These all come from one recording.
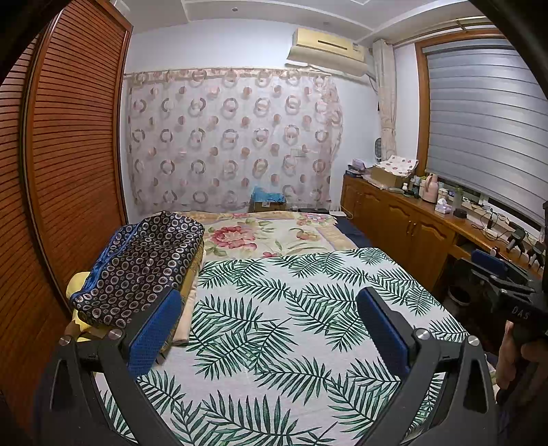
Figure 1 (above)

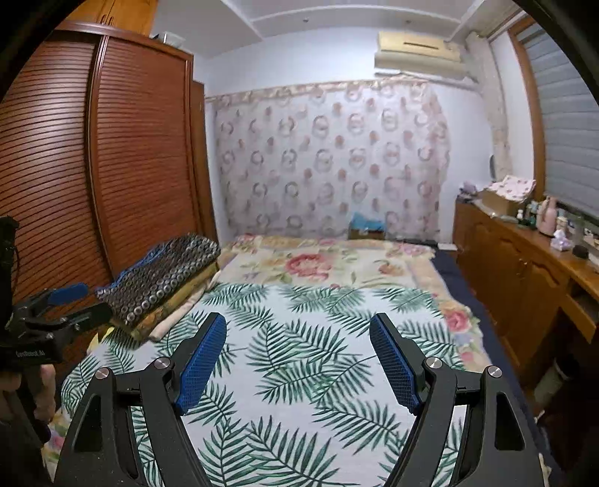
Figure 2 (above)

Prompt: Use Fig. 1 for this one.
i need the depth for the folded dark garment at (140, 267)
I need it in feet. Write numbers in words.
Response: One foot

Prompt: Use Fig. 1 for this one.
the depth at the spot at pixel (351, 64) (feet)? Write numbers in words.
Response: Five feet

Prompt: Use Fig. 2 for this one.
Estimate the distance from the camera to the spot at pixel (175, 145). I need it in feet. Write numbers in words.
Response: Four feet

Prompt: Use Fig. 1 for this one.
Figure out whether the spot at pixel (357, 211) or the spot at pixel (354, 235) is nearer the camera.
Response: The spot at pixel (354, 235)

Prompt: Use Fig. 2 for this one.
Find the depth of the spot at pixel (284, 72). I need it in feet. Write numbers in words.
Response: Six feet

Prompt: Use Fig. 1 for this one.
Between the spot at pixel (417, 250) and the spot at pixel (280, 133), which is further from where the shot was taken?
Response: The spot at pixel (280, 133)

